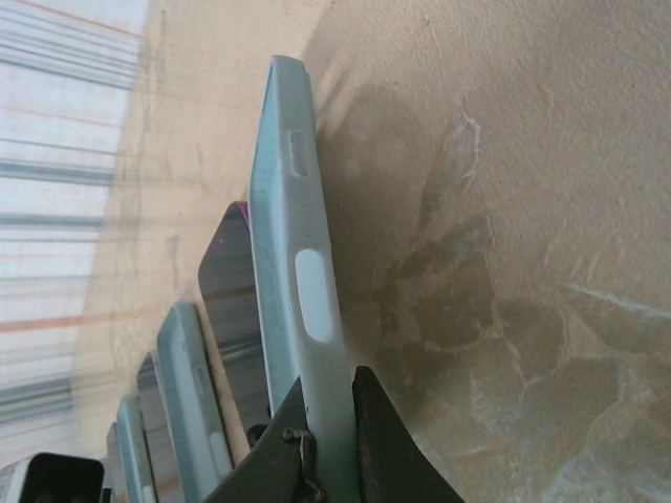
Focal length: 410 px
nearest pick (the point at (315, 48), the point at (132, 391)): the point at (315, 48)
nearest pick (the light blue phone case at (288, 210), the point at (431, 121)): the light blue phone case at (288, 210)
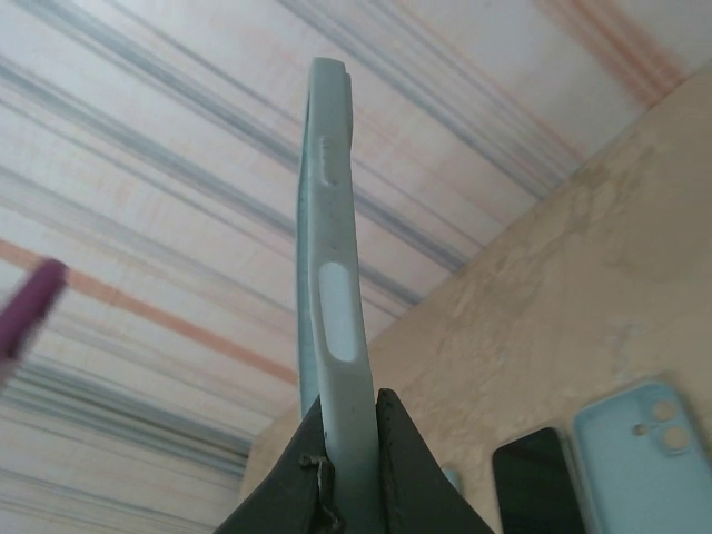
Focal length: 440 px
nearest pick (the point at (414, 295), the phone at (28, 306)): the phone at (28, 306)
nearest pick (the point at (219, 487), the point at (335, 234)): the point at (335, 234)
